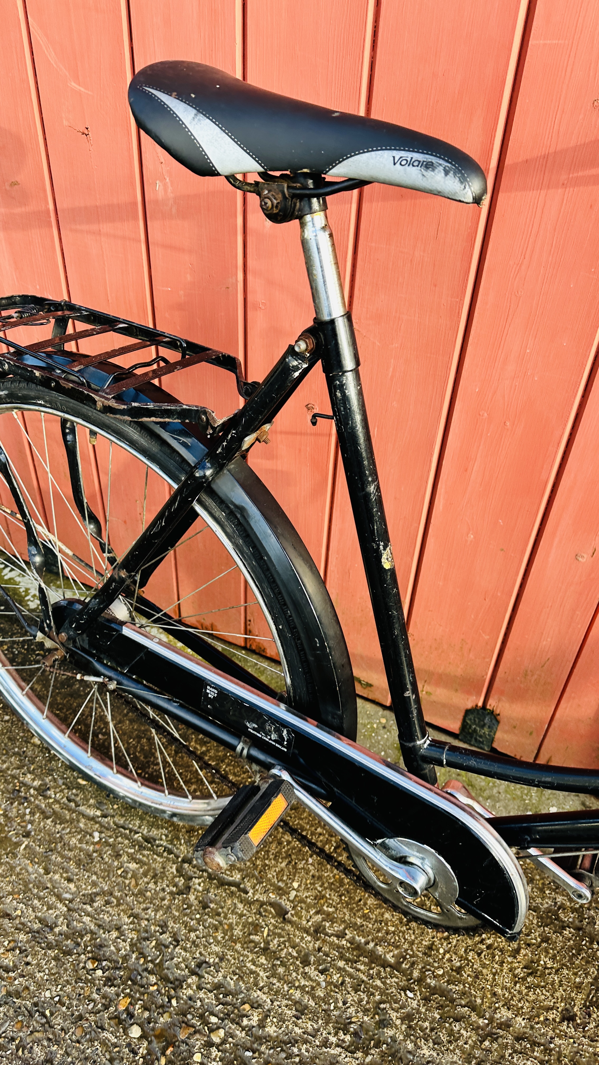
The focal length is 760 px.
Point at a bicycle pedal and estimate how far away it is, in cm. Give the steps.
Position in the image: (244, 823)
Edge pixels: (200, 865), (288, 782)
Size in the image = sqrt((288 - 200)^2 + (865 - 782)^2) = 121 px
True size: about 11.4 cm
Depth = focal length * true size / size in the image = 760 * 11.4 / 121 = 71.6 cm
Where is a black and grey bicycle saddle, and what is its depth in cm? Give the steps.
Position in the image: (286, 134)
Edge pixels: (129, 99), (484, 179)
Size in the image = sqrt((484 - 129)^2 + (179 - 99)^2) = 364 px
True size: about 25.2 cm
Depth = focal length * true size / size in the image = 760 * 25.2 / 364 = 52.6 cm
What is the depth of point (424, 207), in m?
0.729
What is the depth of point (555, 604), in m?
0.886
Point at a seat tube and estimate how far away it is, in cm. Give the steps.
Position in the image: (364, 487)
Edge pixels: (312, 201), (427, 781)
Size in the image = sqrt((427 - 312)^2 + (781 - 201)^2) = 591 px
True size: about 49.4 cm
Depth = focal length * true size / size in the image = 760 * 49.4 / 591 = 63.5 cm
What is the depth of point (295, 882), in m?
0.909
